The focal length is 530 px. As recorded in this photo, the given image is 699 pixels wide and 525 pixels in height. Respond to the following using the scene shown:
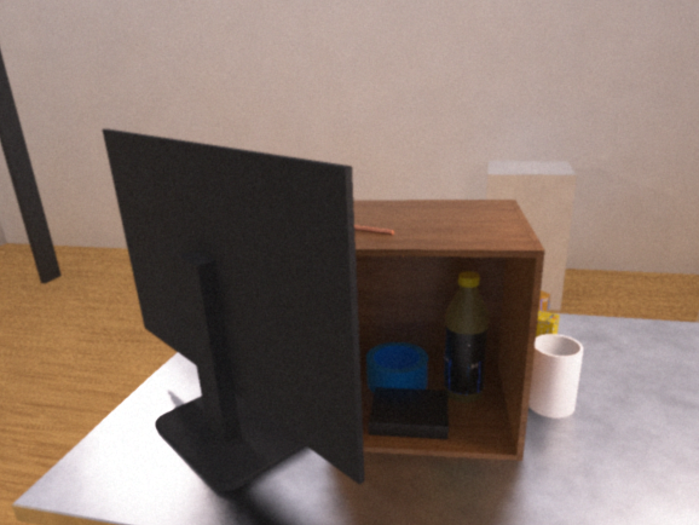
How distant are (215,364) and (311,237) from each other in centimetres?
29.2

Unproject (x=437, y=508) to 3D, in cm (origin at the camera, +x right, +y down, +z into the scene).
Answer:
(10.7, 30.1, 63.6)

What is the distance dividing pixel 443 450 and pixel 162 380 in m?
0.51

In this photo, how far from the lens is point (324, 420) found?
23.34 inches

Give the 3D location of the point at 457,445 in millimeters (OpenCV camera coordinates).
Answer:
(151, 256, 730)

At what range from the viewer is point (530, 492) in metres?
0.65

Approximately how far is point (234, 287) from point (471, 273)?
0.35m

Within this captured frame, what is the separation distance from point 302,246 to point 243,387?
11.26 inches

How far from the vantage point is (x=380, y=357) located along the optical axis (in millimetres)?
904

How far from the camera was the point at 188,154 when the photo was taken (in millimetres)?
661

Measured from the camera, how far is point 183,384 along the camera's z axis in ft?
3.05

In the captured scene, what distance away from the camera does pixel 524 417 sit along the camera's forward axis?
683 millimetres

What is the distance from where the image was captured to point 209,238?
68.0cm

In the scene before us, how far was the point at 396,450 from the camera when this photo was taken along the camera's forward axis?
0.73 meters

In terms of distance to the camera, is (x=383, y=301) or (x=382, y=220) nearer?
(x=382, y=220)

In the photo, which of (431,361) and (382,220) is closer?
(382,220)
